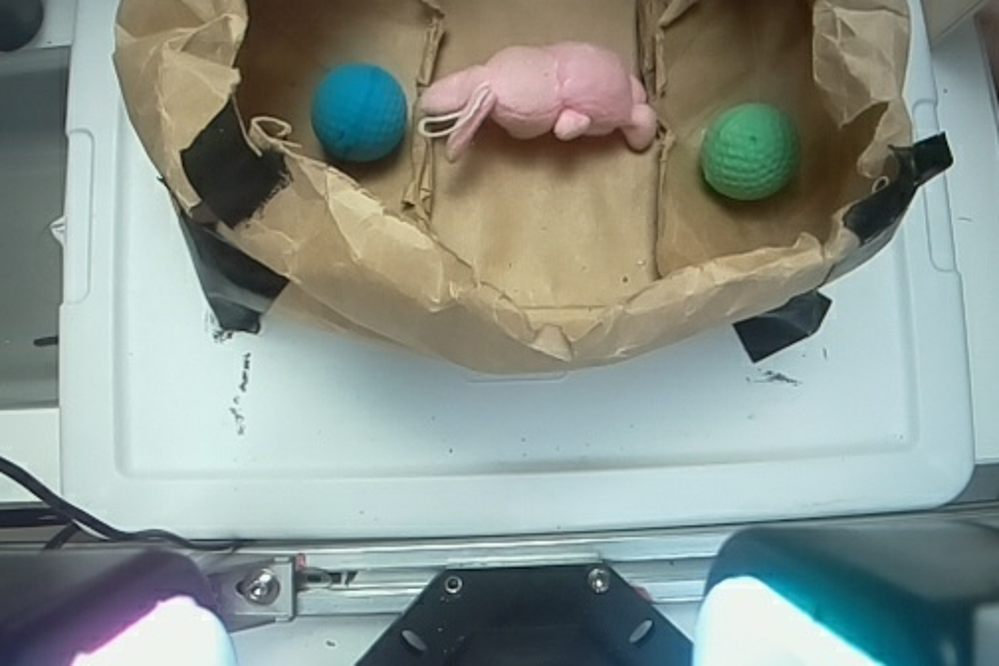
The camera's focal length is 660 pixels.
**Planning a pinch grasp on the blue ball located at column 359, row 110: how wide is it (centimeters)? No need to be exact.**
Approximately 4 centimeters.

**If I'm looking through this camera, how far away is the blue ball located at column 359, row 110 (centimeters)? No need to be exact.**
Approximately 27 centimeters.

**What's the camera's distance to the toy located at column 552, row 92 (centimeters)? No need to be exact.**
Approximately 26 centimeters.

